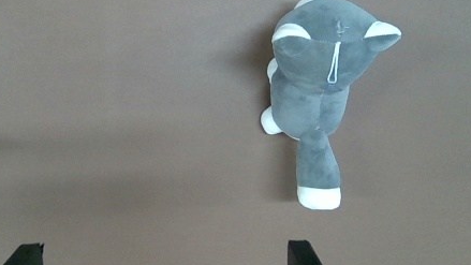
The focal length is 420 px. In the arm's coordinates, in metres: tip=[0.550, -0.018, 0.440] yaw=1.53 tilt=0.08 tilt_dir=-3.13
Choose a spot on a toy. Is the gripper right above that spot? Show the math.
Toy: pixel (325, 42)
Going straight down, the gripper lands at: (185, 125)
Gap right in the image: about 0.156 m
Gap up in the image: about 0.104 m
Image right, in the arm's axes = (cos(yaw), sin(yaw)) = (cos(1.53), sin(1.53)) = (0.041, 0.999)
Image up, in the arm's axes = (-sin(yaw), cos(yaw)) = (-0.999, 0.041)
Move = gap right * image right + gap up * image up = 0.156 * (0.041, 0.999) + 0.104 * (-0.999, 0.041) = (-0.097, 0.160) m
Goal = tip + move = (0.550, -0.018) + (-0.097, 0.160) = (0.453, 0.142) m
Distance to move = sqrt((-0.097)^2 + 0.160^2) = 0.187 m
Lined up (within 0.02 m)? 0.187 >= 0.02, so no
